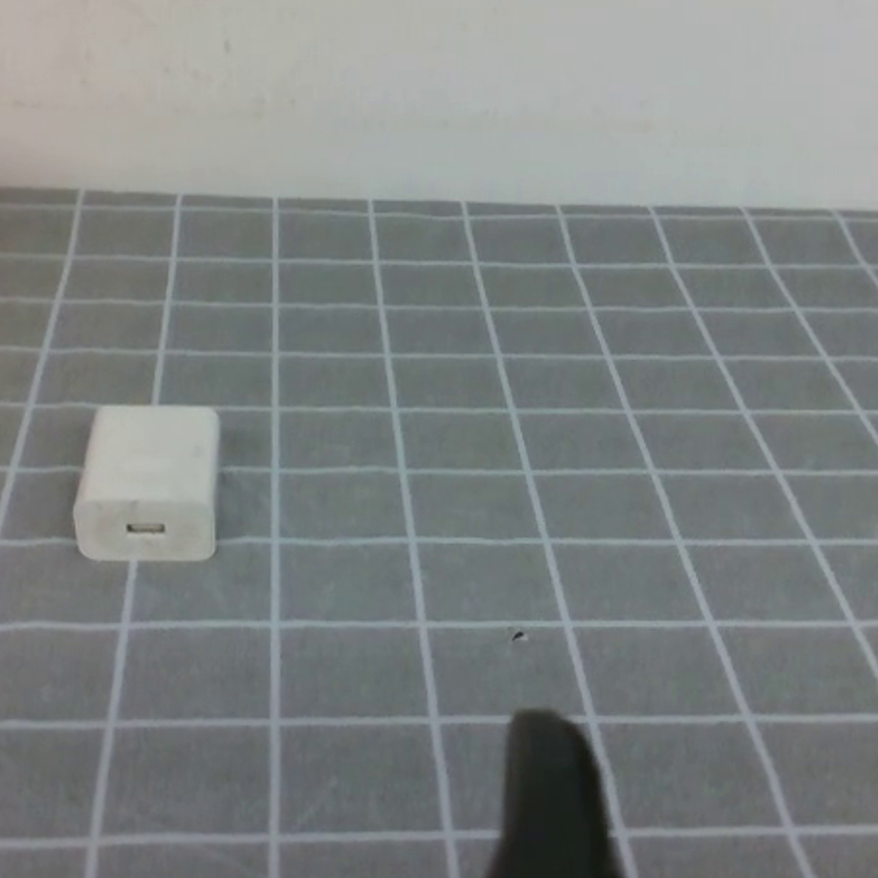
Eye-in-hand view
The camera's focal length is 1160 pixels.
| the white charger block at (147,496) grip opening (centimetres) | 4.5 |
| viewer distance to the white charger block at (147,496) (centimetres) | 38.4 |
